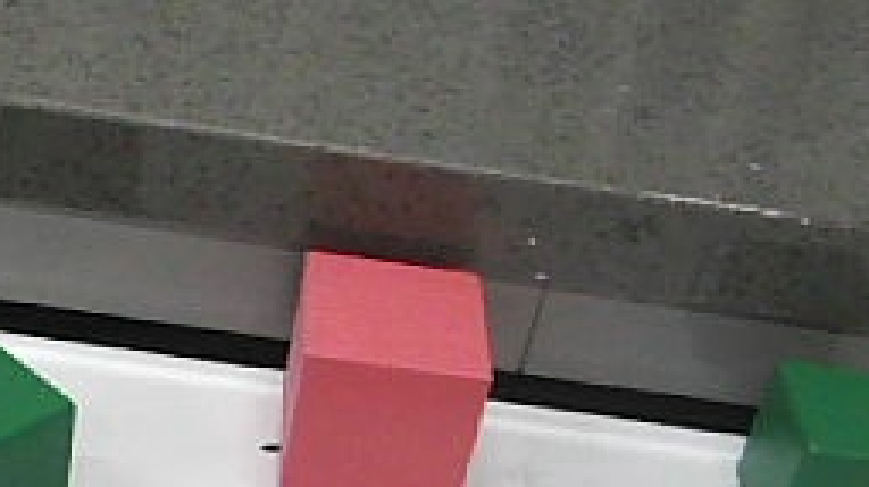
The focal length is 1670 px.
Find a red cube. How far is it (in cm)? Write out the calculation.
Pixel: (390, 352)
Edges: (287, 372), (487, 401)
Apparent span = √((487 − 287)² + (401 − 372)²) = 202 px
Physical span ≈ 6.2 cm
Distance from the camera = focal length × physical span / apparent span = 1670 × 6.2 / 202 = 51.3 cm
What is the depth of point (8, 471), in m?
0.484
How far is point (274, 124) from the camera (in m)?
0.560
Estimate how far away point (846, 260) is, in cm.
56.1
